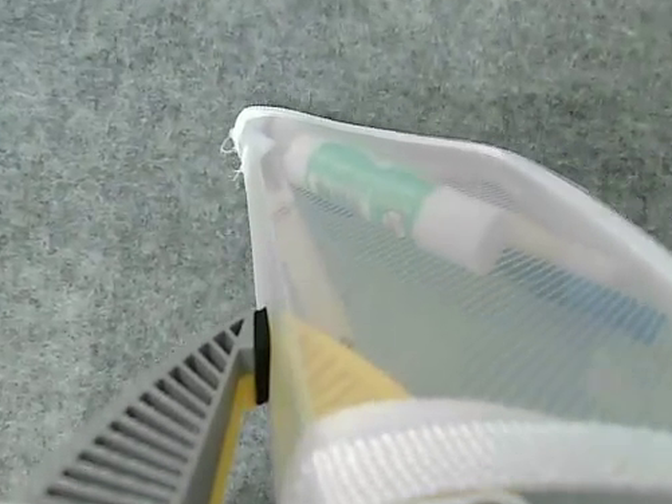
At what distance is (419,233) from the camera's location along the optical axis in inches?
7.38

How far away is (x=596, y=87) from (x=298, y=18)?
140 millimetres

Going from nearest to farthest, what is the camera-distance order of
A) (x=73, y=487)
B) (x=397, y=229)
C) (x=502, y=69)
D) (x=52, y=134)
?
(x=73, y=487) < (x=397, y=229) < (x=52, y=134) < (x=502, y=69)

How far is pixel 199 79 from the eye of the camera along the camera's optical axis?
10.31 inches

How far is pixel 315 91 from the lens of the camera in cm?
27.0

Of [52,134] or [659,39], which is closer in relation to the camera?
[52,134]

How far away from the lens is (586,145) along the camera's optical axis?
29.0 centimetres

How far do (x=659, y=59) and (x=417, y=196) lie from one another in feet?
0.573

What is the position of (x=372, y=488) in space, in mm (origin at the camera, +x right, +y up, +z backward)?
(4, -25, -65)

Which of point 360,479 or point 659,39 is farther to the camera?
point 659,39

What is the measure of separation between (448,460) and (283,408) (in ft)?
0.094

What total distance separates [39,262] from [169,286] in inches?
2.20

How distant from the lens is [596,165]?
0.291 metres

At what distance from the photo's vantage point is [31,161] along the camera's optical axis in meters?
0.254

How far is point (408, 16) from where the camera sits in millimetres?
275

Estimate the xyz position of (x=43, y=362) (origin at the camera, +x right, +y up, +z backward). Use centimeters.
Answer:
(-12.5, -4.7, -25.7)

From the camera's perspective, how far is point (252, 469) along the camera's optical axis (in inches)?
10.89
